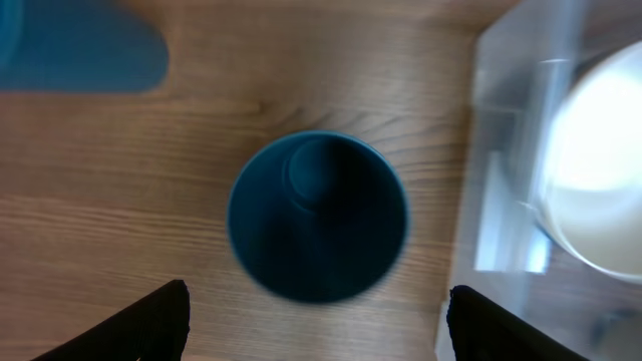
Question: Which is further off, the spot at pixel x=597, y=31 or the spot at pixel x=60, y=58?
[A] the spot at pixel x=597, y=31
[B] the spot at pixel x=60, y=58
Answer: [A] the spot at pixel x=597, y=31

Question: Can you tell how far the spot at pixel x=512, y=222 is from the camera?
[A] 26.3 in
[B] 12.7 in
[C] 6.1 in
[D] 2.9 in
Answer: [B] 12.7 in

Question: Estimate the distance between the camera and the spot at pixel x=609, y=300.
[A] 13.2 in
[B] 3.2 in
[C] 6.5 in
[D] 27.0 in
Answer: [A] 13.2 in

Question: depth of the spot at pixel x=590, y=67
[A] 15.5 in
[B] 8.2 in
Answer: [B] 8.2 in

